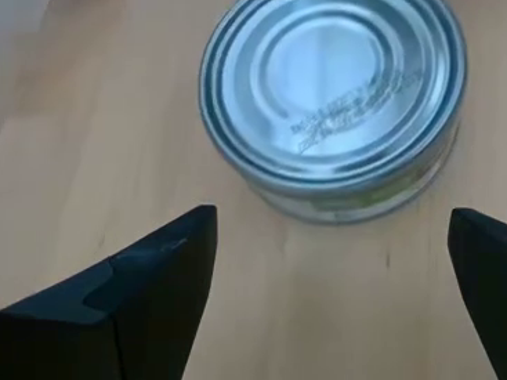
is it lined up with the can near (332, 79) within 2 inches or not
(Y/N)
Y

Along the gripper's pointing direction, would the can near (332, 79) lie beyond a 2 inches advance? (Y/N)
N

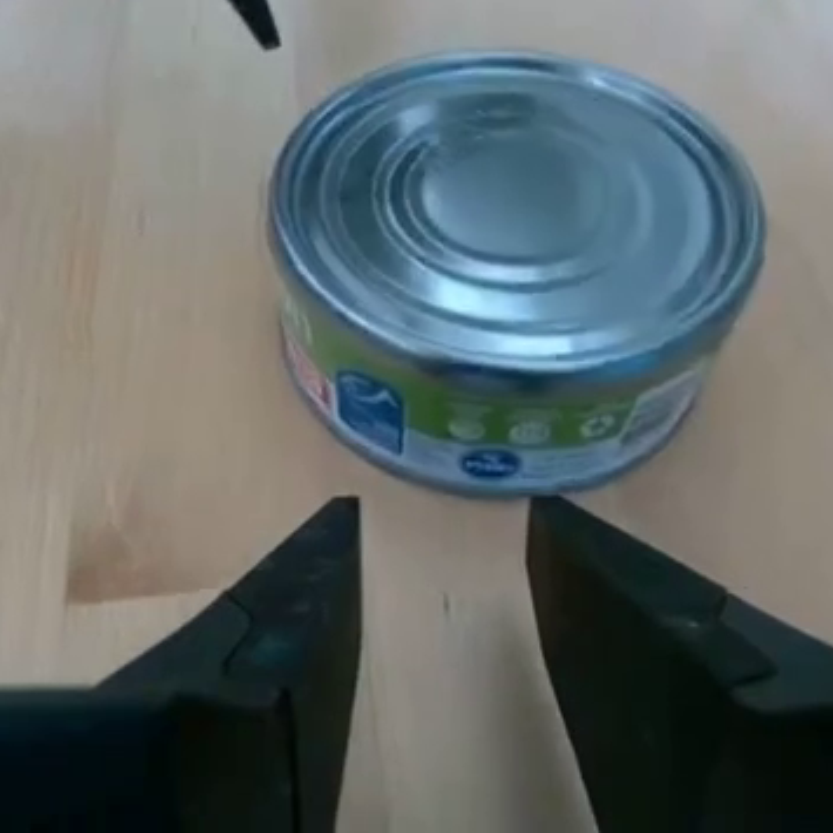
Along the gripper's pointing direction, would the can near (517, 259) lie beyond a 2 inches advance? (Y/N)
N

